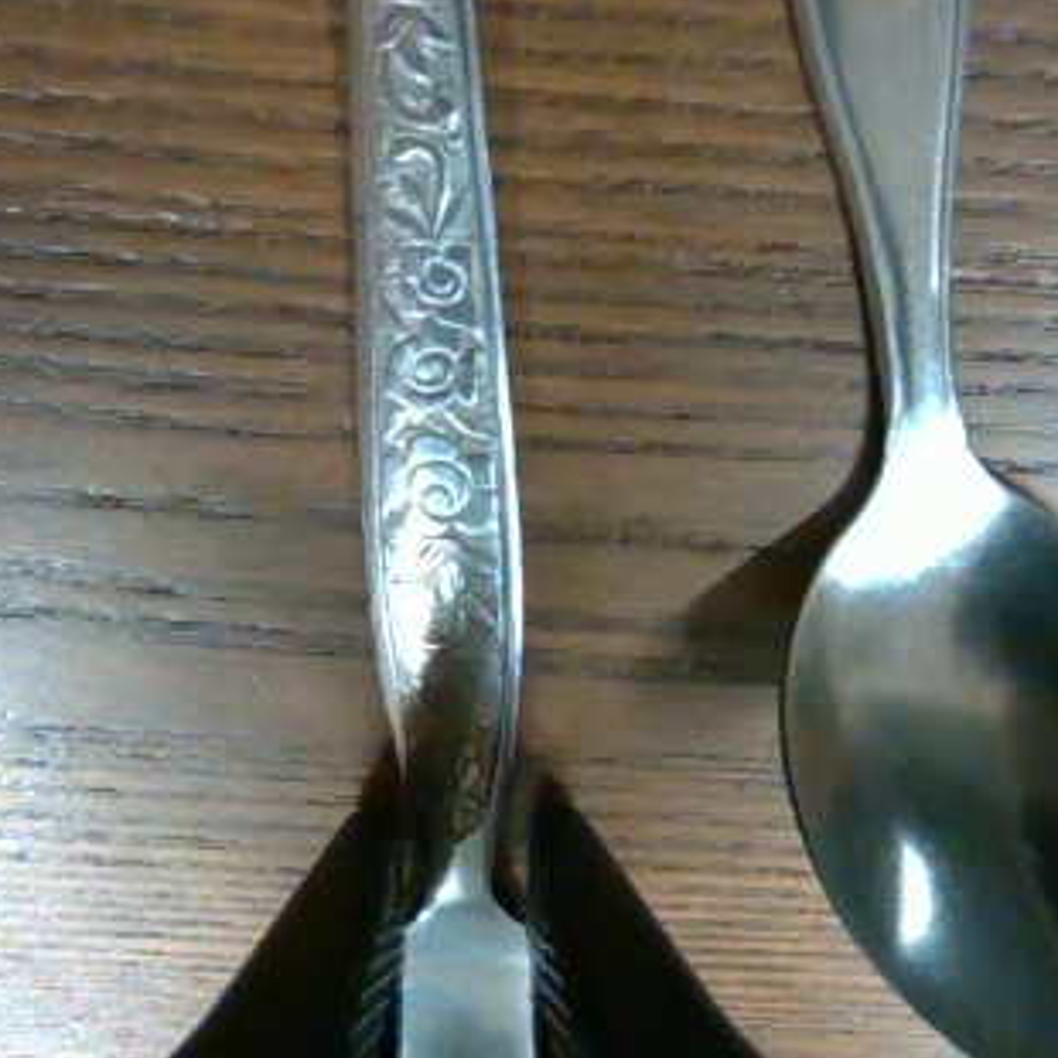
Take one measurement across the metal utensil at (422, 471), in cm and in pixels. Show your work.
Real size ~ 1.1 cm
Endpoints: (363, 474), (513, 467)
Size in the image = sqrt((513 - 363)**2 + (474 - 467)**2) = 150 px
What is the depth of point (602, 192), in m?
0.071
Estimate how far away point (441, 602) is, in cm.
8.3
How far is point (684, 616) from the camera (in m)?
0.085
